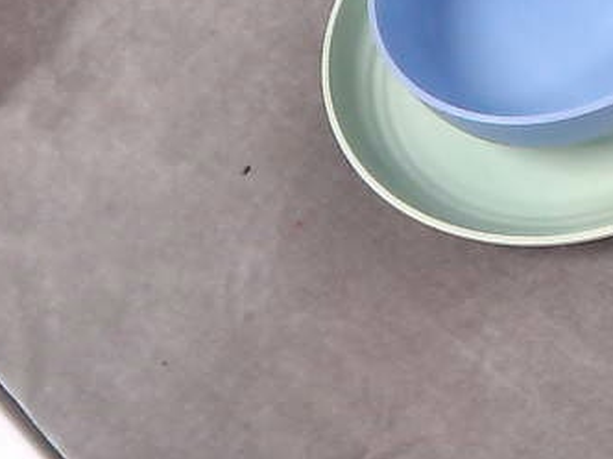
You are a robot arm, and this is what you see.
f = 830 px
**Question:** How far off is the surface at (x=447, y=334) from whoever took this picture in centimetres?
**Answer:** About 33 centimetres from the camera.

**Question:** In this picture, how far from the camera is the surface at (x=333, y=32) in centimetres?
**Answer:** Somewhere near 39 centimetres.

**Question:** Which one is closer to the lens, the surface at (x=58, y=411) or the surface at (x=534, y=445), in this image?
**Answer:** The surface at (x=534, y=445) sits closer.

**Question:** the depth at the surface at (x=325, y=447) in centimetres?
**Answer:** The camera is 33 centimetres from the surface at (x=325, y=447).

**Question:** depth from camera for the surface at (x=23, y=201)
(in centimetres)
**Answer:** Roughly 45 centimetres from the viewpoint.

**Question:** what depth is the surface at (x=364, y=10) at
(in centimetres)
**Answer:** Its depth is about 39 centimetres.

